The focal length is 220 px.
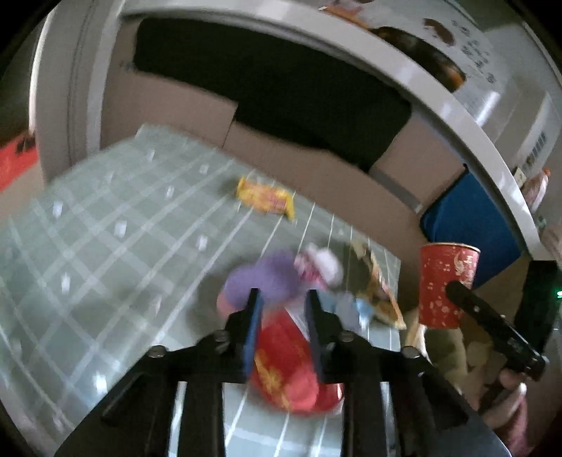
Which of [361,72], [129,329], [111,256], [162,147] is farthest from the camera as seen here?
[162,147]

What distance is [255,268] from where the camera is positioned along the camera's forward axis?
217 millimetres

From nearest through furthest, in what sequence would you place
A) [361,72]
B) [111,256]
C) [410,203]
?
1. [111,256]
2. [361,72]
3. [410,203]

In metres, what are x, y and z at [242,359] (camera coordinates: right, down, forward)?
(-0.014, 0.043, 0.067)

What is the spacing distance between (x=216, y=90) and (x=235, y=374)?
0.456m

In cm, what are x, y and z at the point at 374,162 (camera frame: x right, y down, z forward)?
(16.9, -13.6, 35.4)

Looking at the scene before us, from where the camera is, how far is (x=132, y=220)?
0.213 m

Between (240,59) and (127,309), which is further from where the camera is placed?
(240,59)

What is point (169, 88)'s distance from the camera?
1.164 feet

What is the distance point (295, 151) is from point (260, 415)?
1.344 ft

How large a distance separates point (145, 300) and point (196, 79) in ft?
1.382

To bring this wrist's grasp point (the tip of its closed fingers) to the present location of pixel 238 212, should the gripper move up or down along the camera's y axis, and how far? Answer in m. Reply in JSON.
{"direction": "up", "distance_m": 0.071}

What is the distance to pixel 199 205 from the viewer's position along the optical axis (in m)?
0.284

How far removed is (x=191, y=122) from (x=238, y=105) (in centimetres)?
12.3

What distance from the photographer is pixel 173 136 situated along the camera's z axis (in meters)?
0.379

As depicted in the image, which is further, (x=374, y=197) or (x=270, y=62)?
(x=374, y=197)

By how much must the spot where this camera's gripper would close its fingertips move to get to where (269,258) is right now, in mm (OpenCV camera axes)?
(-13, -11, 108)

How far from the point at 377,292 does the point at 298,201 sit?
0.742 feet

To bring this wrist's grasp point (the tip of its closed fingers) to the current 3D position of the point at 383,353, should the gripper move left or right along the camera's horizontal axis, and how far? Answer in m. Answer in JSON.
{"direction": "right", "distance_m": 0.041}

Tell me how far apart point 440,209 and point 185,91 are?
60.0 cm

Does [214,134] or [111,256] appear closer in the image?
[111,256]

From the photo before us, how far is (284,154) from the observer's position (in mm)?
401

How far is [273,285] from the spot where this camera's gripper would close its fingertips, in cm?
8.4

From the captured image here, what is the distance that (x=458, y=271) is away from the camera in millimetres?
153

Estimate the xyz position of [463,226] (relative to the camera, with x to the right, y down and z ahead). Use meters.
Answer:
(0.411, -0.024, 0.363)

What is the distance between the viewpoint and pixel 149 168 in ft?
0.931

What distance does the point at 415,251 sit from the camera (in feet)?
1.462
